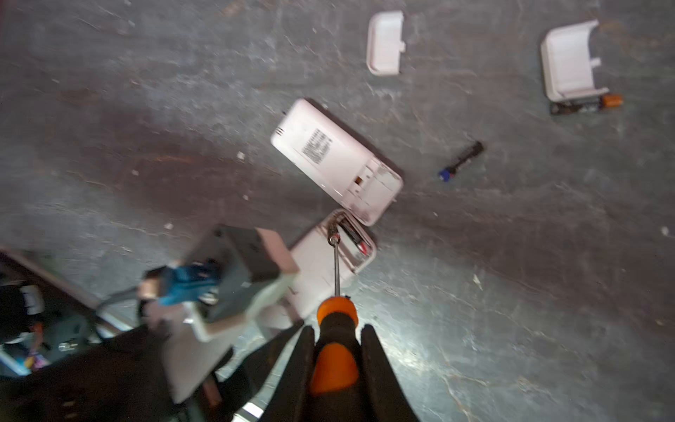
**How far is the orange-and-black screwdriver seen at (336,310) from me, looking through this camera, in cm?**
9.3

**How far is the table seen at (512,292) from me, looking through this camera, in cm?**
20.1

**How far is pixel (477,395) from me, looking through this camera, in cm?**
20.2

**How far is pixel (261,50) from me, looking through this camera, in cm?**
26.4

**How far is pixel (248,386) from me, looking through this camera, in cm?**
14.9

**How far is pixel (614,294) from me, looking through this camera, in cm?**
18.7

